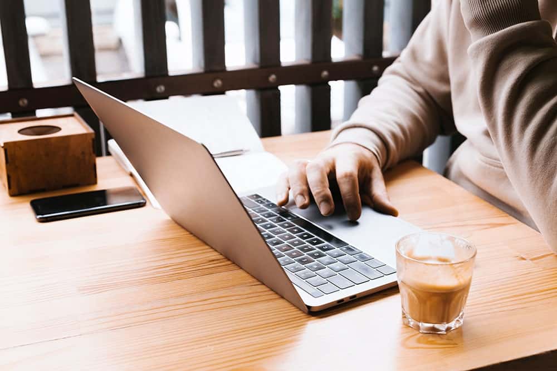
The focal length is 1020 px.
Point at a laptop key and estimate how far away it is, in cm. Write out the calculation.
Location: (319, 232)
Endpoints: (292, 219), (345, 245)
Size in the image = sqrt((345 - 292)^2 + (245 - 219)^2) = 59 px
Physical size: about 6.3 cm
Distance from the camera = focal length * physical size / size in the image = 1020 * 6.3 / 59 = 108.9 cm
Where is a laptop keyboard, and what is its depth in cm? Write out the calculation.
Location: (311, 251)
Endpoints: (240, 198), (365, 282)
Size in the image = sqrt((365 - 240)^2 + (282 - 198)^2) = 151 px
Physical size: about 15.1 cm
Distance from the camera = focal length * physical size / size in the image = 1020 * 15.1 / 151 = 102.0 cm
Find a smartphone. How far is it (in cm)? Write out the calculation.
Location: (86, 203)
Endpoints: (33, 210), (142, 196)
Size in the image = sqrt((142 - 33)^2 + (210 - 196)^2) = 110 px
Physical size: about 13.0 cm
Distance from the camera = focal length * physical size / size in the image = 1020 * 13.0 / 110 = 120.5 cm
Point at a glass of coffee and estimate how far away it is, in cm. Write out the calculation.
Location: (434, 280)
Endpoints: (433, 332), (435, 233)
Size in the image = sqrt((435 - 433)^2 + (332 - 233)^2) = 99 px
Physical size: about 8.8 cm
Distance from the camera = focal length * physical size / size in the image = 1020 * 8.8 / 99 = 90.7 cm
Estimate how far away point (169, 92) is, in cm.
156.2
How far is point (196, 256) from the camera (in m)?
1.059
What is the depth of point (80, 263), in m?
1.042
